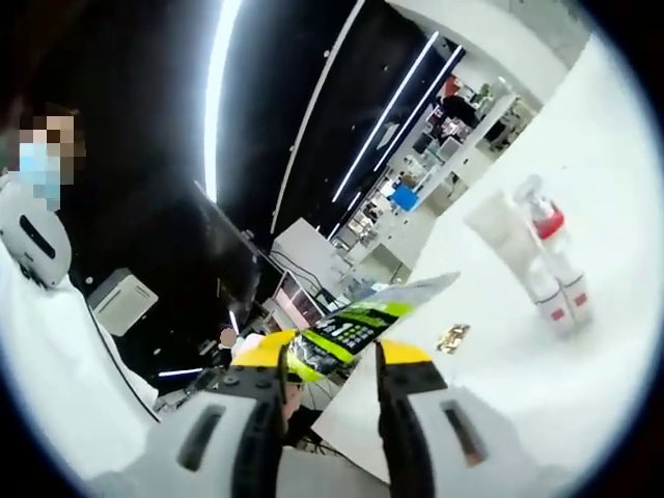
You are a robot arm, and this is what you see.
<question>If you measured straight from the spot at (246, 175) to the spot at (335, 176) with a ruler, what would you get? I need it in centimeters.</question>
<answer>261.6 centimeters</answer>
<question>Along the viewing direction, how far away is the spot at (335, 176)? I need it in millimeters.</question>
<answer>4955 millimeters</answer>
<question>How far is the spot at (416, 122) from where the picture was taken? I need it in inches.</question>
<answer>183.3 inches</answer>
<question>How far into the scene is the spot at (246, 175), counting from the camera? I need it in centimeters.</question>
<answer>278.5 centimeters</answer>
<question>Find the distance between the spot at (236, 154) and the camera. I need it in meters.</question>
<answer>2.313 meters</answer>
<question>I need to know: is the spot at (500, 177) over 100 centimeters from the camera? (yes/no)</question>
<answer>no</answer>
